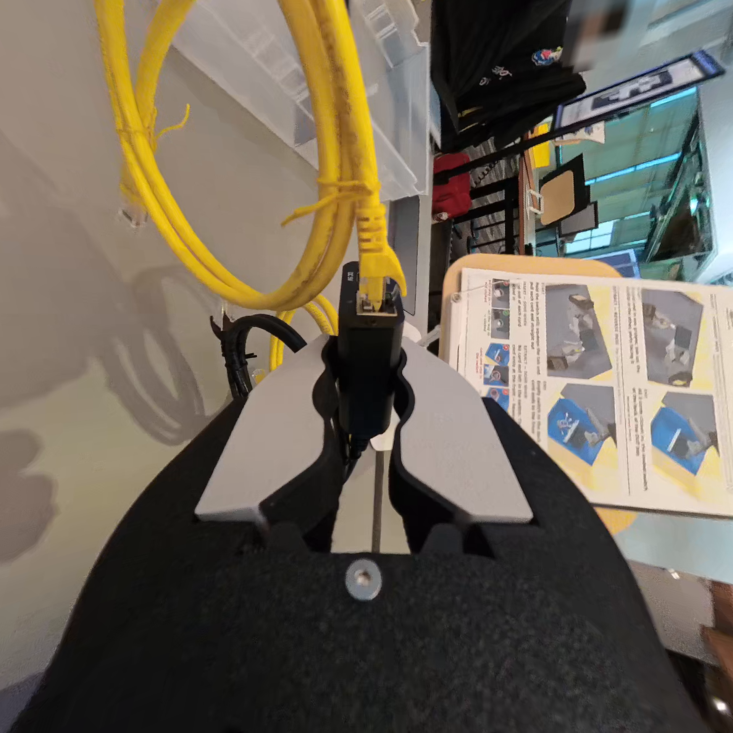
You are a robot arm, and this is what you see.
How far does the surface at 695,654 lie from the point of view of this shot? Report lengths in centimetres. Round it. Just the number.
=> 446
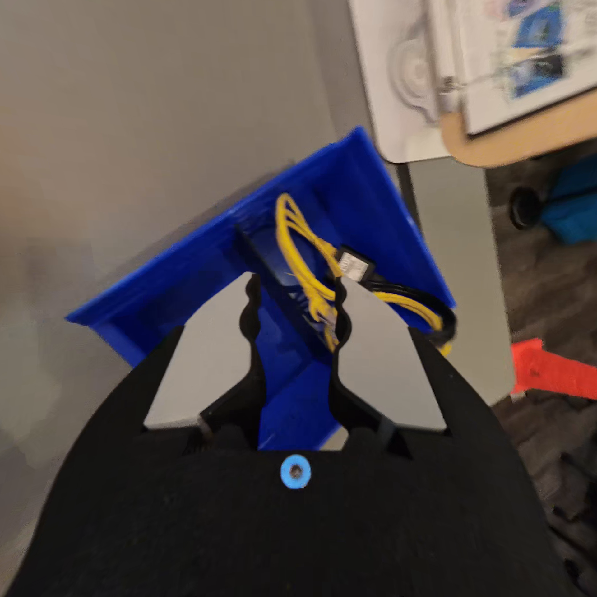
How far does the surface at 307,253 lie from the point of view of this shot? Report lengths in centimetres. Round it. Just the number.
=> 33
